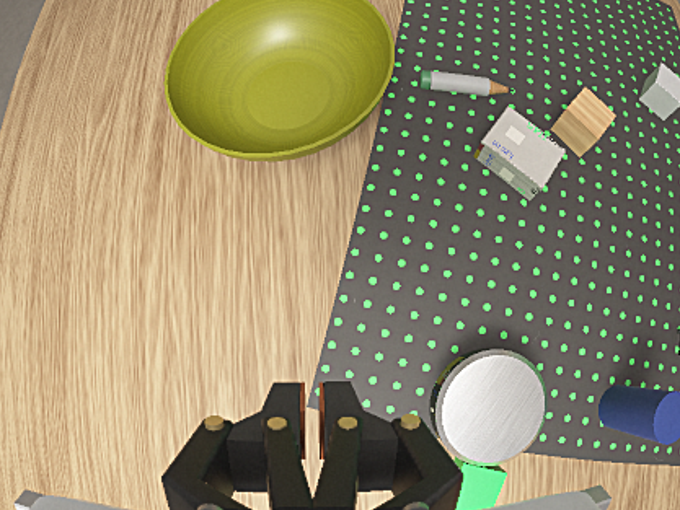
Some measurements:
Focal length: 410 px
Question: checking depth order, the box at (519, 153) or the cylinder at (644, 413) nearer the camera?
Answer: The cylinder.

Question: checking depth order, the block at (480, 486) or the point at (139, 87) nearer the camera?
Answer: The block at (480, 486).

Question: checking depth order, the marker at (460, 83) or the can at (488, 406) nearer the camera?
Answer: The can.

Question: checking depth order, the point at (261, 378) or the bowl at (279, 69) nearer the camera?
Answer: The point at (261, 378).

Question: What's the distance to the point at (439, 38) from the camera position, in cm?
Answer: Around 36.3 cm.

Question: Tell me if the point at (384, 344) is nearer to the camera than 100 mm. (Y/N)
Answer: N.

